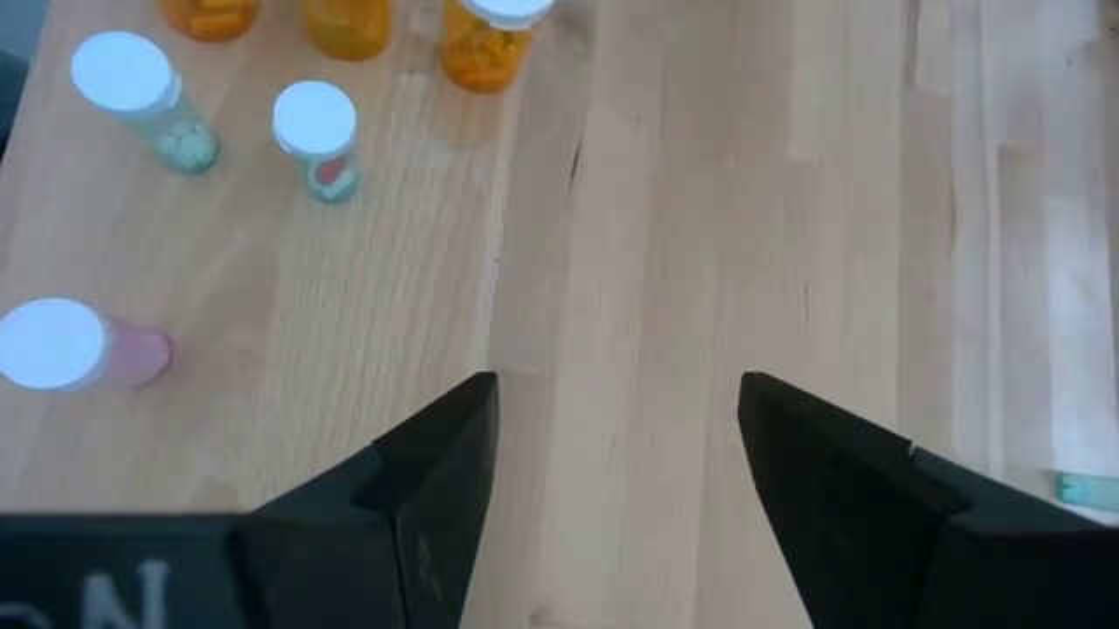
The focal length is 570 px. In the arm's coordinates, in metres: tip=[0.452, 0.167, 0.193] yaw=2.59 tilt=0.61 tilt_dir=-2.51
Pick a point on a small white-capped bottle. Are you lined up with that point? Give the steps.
Small white-capped bottle: at (126, 77)
Where the gripper would land if it went straight down: (483, 418)
Gap right in the image ≈ -0.131 m
Gap up in the image ≈ 0.102 m
Image right, in the arm's axes = (cos(yaw), sin(yaw)) = (cos(2.59), sin(2.59)) = (-0.852, 0.524)
Image up, in the arm's axes = (-sin(yaw), cos(yaw)) = (-0.524, -0.852)
Move = gap right × image right + gap up × image up = -0.131 × (-0.852, 0.524) + 0.102 × (-0.524, -0.852) = (0.058, -0.156) m
Goal = tip + move = (0.452, 0.167) + (0.058, -0.156) = (0.510, 0.011) m
Length of the move = √(0.058² + (-0.156)²) = 0.166 m
Lined up (within 0.02 m)? 0.166 ≥ 0.02, so no
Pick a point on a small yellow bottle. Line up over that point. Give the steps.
Small yellow bottle: at (486, 25)
Where the gripper would land if it went straight down: (483, 418)
Gap right in the image ≈ -0.017 m
Gap up in the image ≈ 0.152 m
Image right, in the arm's axes = (cos(yaw), sin(yaw)) = (cos(2.59), sin(2.59)) = (-0.852, 0.524)
Image up, in the arm's axes = (-sin(yaw), cos(yaw)) = (-0.524, -0.852)
Move = gap right × image right + gap up × image up = -0.017 × (-0.852, 0.524) + 0.152 × (-0.524, -0.852) = (-0.065, -0.138) m
Goal = tip + move = (0.452, 0.167) + (-0.065, -0.138) = (0.387, 0.029) m
Length of the move = √((-0.065)² + (-0.138)²) = 0.153 m
Lined up before moving (within 0.02 m)? 0.153 ≥ 0.02, so no
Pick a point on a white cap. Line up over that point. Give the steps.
White cap: at (312, 110)
Where the gripper would land if it went straight down: (483, 418)
Gap right in the image ≈ -0.076 m
Gap up in the image ≈ 0.101 m
Image right, in the arm's axes = (cos(yaw), sin(yaw)) = (cos(2.59), sin(2.59)) = (-0.852, 0.524)
Image up, in the arm's axes = (-sin(yaw), cos(yaw)) = (-0.524, -0.852)
Move = gap right × image right + gap up × image up = -0.076 × (-0.852, 0.524) + 0.101 × (-0.524, -0.852) = (0.012, -0.126) m
Goal = tip + move = (0.452, 0.167) + (0.012, -0.126) = (0.464, 0.041) m
Length of the move = √(0.012² + (-0.126)²) = 0.127 m
Lined up before moving (within 0.02 m)? 0.127 ≥ 0.02, so no
